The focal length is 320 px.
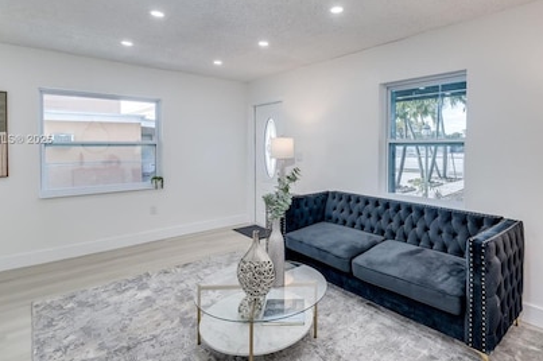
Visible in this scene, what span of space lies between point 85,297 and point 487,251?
3.48 meters

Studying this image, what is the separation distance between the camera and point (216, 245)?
4.80 metres

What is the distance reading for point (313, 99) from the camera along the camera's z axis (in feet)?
14.5

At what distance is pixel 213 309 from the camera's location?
2396 mm

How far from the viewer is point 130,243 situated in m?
5.02

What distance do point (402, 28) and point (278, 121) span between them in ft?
8.76

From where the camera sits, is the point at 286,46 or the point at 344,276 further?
the point at 286,46

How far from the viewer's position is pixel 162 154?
5.18 m

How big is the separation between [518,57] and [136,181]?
5.00 meters

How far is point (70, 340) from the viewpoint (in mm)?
2753

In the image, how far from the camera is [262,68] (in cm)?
471

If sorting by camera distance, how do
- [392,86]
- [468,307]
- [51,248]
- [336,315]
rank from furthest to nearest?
1. [51,248]
2. [392,86]
3. [336,315]
4. [468,307]

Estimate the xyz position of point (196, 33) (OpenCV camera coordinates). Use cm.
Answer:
(-76, -156, 330)

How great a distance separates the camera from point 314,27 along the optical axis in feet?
9.79

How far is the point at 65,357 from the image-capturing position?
255cm

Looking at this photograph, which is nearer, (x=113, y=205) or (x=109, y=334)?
(x=109, y=334)

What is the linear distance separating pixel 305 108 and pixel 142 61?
7.76 feet

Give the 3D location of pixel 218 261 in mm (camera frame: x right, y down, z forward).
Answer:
(-583, 937, 4134)

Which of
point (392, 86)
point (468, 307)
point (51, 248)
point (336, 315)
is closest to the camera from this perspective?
point (468, 307)

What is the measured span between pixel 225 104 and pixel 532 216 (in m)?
4.67

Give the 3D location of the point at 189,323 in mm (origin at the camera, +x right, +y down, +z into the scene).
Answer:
(-617, 1110, 2838)

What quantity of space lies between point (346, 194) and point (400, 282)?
1.57 metres

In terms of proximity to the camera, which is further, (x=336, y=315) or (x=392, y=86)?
(x=392, y=86)
